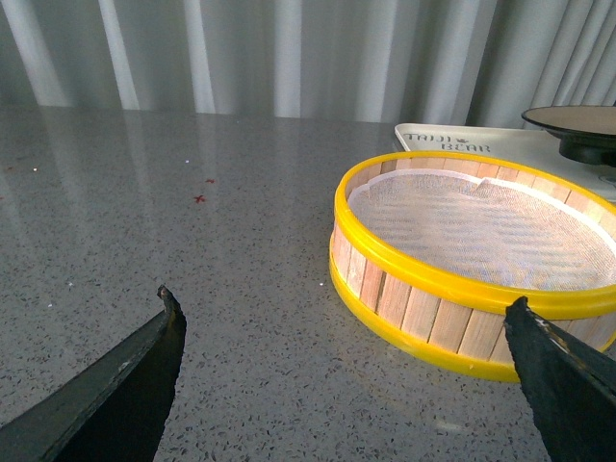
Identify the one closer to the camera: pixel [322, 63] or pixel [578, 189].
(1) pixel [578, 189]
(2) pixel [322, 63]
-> (1) pixel [578, 189]
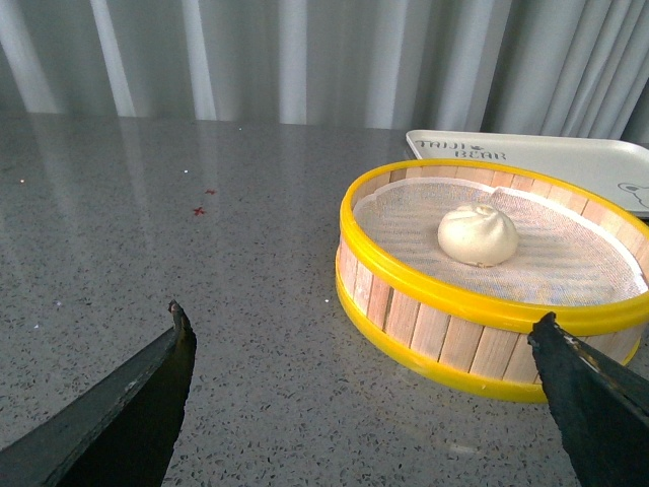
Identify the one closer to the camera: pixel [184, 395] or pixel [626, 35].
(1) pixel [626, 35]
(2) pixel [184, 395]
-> (2) pixel [184, 395]
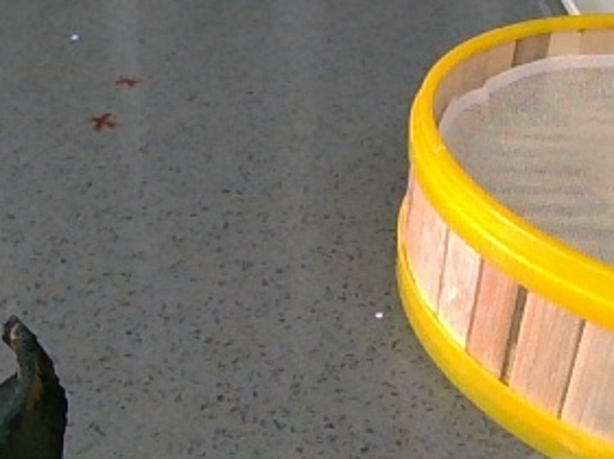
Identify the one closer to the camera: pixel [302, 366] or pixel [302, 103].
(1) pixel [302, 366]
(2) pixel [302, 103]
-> (1) pixel [302, 366]
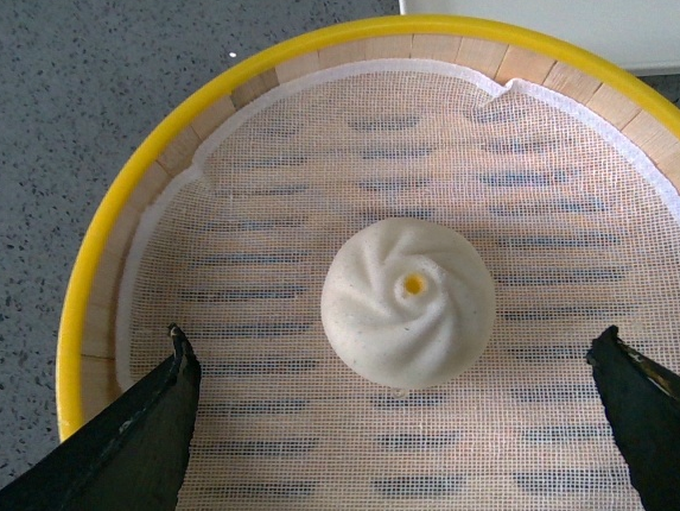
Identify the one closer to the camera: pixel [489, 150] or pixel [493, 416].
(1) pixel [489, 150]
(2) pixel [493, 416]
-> (2) pixel [493, 416]
